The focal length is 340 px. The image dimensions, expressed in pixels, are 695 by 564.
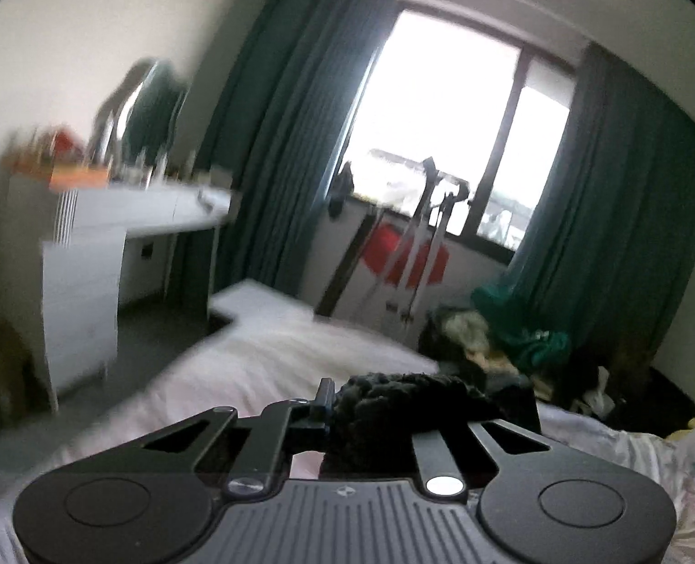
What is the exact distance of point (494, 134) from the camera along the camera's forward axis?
180.9 centimetres

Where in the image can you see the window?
[439,139]

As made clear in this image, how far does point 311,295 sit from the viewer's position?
1.982 metres

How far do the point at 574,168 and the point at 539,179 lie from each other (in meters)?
0.296

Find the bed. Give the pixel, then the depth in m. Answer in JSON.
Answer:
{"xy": [270, 353], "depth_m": 0.546}

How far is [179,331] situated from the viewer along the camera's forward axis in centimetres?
166.7

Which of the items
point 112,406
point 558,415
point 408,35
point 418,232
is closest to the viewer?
point 558,415

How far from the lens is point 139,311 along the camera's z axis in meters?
1.701

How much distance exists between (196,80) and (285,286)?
4.322 ft

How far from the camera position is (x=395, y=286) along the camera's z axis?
147.4cm

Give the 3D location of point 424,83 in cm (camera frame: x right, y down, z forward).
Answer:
(47.4, -125.1, 185.0)

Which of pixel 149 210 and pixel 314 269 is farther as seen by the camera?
pixel 314 269

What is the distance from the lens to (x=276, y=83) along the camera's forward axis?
1.776 metres

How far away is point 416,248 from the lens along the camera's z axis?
1.403 m

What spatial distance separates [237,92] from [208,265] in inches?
42.48

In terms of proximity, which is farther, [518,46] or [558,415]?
[518,46]

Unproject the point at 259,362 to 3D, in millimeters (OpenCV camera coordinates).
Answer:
(-138, 125, 516)

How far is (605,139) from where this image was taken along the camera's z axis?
1388 mm

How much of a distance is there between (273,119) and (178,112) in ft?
1.814
